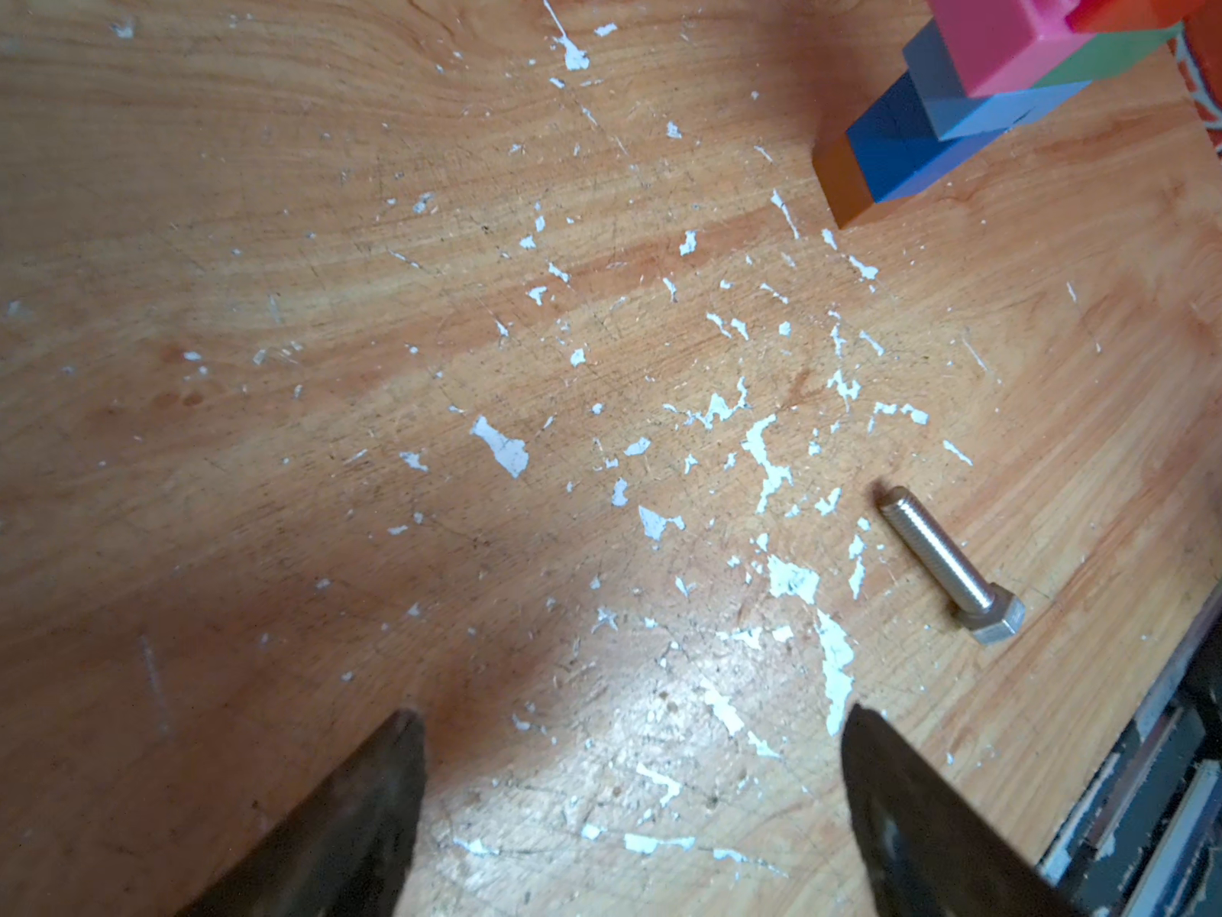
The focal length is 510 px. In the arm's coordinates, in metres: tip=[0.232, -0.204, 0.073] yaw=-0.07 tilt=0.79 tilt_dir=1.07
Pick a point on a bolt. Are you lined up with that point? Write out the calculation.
Bolt: pixel (993, 613)
Spot straight below the gripper: (548, 677)
Gap right in the picture ≈ 0.171 m
Gap up in the picture ≈ 0.013 m
Picture right, in the arm's axes = (cos(yaw), sin(yaw)) = (cos(-0.07), sin(-0.07)) = (0.998, -0.070)
Picture up, in the arm's axes = (-sin(yaw), cos(yaw)) = (0.070, 0.998)
Move = gap right · picture right + gap up · picture up = 0.171 · (0.998, -0.070) + 0.013 · (0.070, 0.998) = (0.172, 0.001) m
New position = tip + move = (0.232, -0.204) + (0.172, 0.001) = (0.404, -0.203) m
Distance to move = √(0.172² + 0.001²) = 0.172 m
Lined up (within 0.02 m)? 0.172 ≥ 0.02, so no
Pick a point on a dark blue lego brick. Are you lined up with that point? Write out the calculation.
Dark blue lego brick: pixel (906, 157)
Spot straight below the gripper: (548, 677)
Gap right in the picture ≈ 0.125 m
Gap up in the picture ≈ 0.174 m
Picture right, in the arm's axes = (cos(yaw), sin(yaw)) = (cos(-0.07), sin(-0.07)) = (0.998, -0.070)
Picture up, in the arm's axes = (-sin(yaw), cos(yaw)) = (0.070, 0.998)
Move = gap right · picture right + gap up · picture up = 0.125 · (0.998, -0.070) + 0.174 · (0.070, 0.998) = (0.137, 0.165) m
New position = tip + move = (0.232, -0.204) + (0.137, 0.165) = (0.369, -0.039) m
Distance to move = √(0.137² + 0.165²) = 0.214 m
Lined up (within 0.02 m)? 0.214 ≥ 0.02, so no
